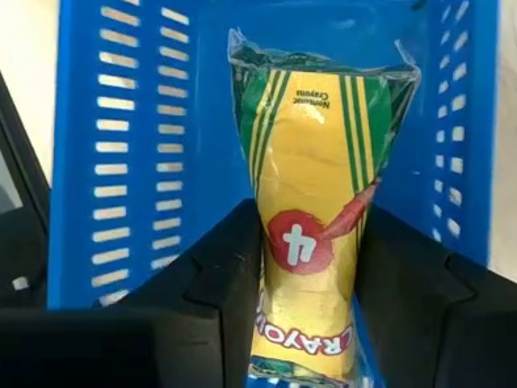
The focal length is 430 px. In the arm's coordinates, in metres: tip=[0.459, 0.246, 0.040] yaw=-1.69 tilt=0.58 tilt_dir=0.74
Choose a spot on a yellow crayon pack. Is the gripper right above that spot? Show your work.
Yellow crayon pack: at (316, 178)
Where the gripper would land: (312, 222)
Gap right in the image ≈ 0.012 m
Gap up in the image ≈ 0.012 m
Image right, in the arm's axes = (cos(yaw), sin(yaw)) = (cos(-1.69), sin(-1.69)) = (-0.119, -0.993)
Image up, in the arm's axes = (-sin(yaw), cos(yaw)) = (0.993, -0.119)
Move = gap right × image right + gap up × image up = 0.012 × (-0.119, -0.993) + 0.012 × (0.993, -0.119) = (0.010, -0.013) m
Goal = tip + move = (0.459, 0.246) + (0.010, -0.013) = (0.469, 0.233) m
Length of the move = √(0.010² + (-0.013)²) = 0.016 m
Lined up (within 0.02 m)? 0.016 < 0.02, so yes
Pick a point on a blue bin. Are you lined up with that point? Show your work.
Blue bin: at (104, 113)
Where the gripper would land: (312, 222)
Gap right in the image ≈ -0.063 m
Gap up in the image ≈ 0.030 m
Image right, in the arm's axes = (cos(yaw), sin(yaw)) = (cos(-1.69), sin(-1.69)) = (-0.119, -0.993)
Image up, in the arm's axes = (-sin(yaw), cos(yaw)) = (0.993, -0.119)
Move = gap right × image right + gap up × image up = -0.063 × (-0.119, -0.993) + 0.030 × (0.993, -0.119) = (0.037, 0.059) m
Goal = tip + move = (0.459, 0.246) + (0.037, 0.059) = (0.496, 0.305) m
Length of the move = √(0.037² + 0.059²) = 0.070 m
Lined up (within 0.02 m)? 0.070 ≥ 0.02, so no
